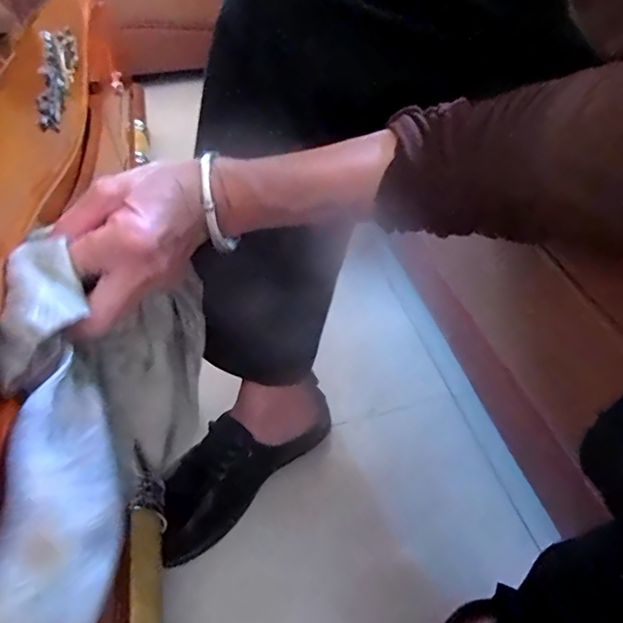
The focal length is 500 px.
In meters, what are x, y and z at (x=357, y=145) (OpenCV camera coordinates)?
(0.031, -0.111, 0.334)

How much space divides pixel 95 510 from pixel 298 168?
231mm

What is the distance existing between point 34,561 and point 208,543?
1.184 feet

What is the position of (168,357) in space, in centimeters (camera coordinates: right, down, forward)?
(-11.2, 3.6, 39.5)

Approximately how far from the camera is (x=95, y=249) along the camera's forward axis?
29.5 centimetres

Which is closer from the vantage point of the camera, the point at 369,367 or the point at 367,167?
the point at 367,167

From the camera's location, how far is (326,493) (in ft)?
1.943

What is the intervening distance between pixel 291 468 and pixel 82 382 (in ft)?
1.153

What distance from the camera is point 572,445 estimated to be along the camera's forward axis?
1.306ft

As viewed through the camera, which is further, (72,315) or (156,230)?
(156,230)

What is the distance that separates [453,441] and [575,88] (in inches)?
16.71

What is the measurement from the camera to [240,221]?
1.129ft

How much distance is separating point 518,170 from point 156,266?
0.231 metres

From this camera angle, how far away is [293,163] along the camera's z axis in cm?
33.6

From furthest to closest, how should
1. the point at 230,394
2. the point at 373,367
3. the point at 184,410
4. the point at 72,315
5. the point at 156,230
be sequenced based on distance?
1. the point at 373,367
2. the point at 230,394
3. the point at 184,410
4. the point at 156,230
5. the point at 72,315

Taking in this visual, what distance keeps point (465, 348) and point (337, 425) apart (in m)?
0.187

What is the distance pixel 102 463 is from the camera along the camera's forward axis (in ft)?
0.889

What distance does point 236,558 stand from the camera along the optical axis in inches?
21.60

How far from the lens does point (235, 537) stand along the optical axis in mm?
562

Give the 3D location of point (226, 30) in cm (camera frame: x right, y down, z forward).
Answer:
(-6.5, -21.5, 37.8)

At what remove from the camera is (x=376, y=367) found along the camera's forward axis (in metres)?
0.667

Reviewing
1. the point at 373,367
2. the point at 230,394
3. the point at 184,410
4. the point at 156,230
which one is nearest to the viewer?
the point at 156,230

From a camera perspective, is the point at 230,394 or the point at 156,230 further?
the point at 230,394
